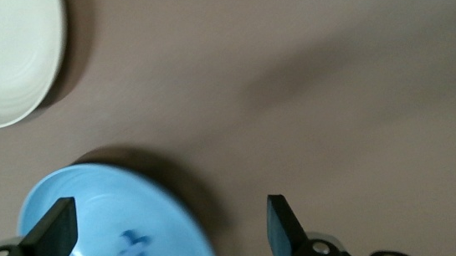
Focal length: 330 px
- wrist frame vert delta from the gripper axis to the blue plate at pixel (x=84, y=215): Down 83 millimetres
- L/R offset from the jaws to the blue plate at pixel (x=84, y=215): Left 92 millimetres
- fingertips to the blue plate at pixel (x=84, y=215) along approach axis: 134 millimetres
